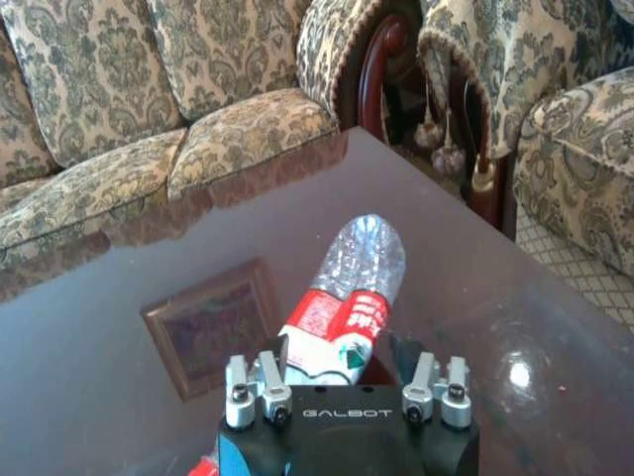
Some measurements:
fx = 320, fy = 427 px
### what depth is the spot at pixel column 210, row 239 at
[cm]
44.8

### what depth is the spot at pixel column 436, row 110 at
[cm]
100.1

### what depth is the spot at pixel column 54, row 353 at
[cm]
34.8

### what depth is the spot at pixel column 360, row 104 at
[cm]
97.0

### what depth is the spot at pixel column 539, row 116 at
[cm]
64.7

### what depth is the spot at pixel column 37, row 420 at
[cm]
28.5

